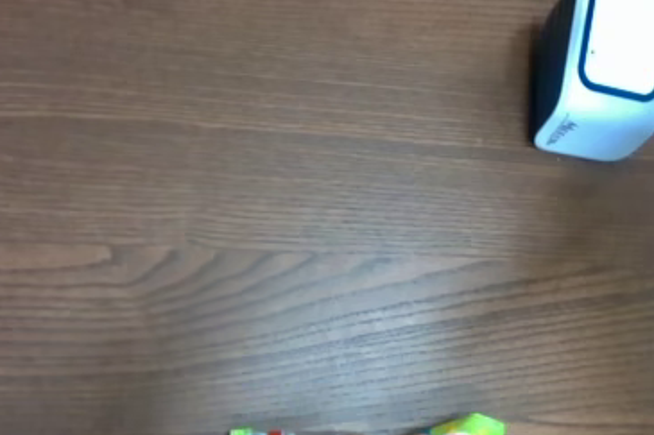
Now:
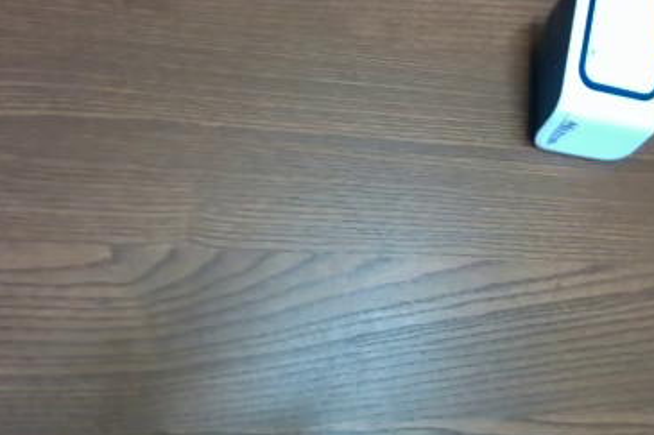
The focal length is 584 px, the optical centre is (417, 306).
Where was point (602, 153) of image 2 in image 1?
[602, 154]
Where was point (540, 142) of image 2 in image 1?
[539, 143]
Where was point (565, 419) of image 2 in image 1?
[564, 420]
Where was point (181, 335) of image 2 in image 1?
[181, 336]
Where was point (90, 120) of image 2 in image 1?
[90, 121]
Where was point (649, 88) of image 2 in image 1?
[648, 89]
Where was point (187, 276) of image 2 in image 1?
[187, 277]
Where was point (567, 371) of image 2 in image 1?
[566, 372]
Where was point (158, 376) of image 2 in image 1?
[158, 377]
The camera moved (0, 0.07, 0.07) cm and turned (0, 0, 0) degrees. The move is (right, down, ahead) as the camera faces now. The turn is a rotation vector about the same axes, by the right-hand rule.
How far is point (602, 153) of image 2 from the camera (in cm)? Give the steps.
Match in image 1: (602, 154)
Lens distortion: small
Corrected for the turn = (602, 154) rotated by (0, 0, 0) degrees = (602, 154)
Disparity in y = 154 - 153 = 1 px, too small to triangulate
Depth: about 48.2 cm
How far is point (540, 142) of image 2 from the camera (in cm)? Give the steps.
Match in image 1: (539, 143)
Lens distortion: small
Corrected for the turn = (539, 143) rotated by (0, 0, 0) degrees = (539, 143)
Disparity in x = 539 - 540 = -1 px, too small to triangulate
Depth: about 47.1 cm
